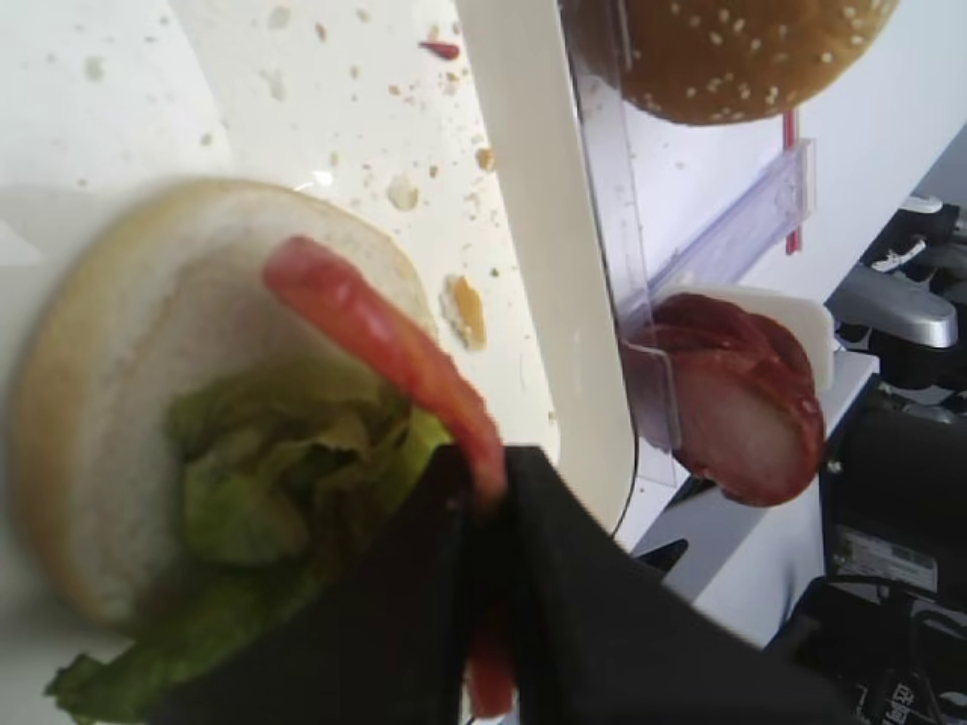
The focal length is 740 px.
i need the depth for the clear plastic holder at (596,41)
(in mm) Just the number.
184

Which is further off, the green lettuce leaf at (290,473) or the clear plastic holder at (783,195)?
clear plastic holder

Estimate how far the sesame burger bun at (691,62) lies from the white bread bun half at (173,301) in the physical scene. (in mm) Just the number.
125

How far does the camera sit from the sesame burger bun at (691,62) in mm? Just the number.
173

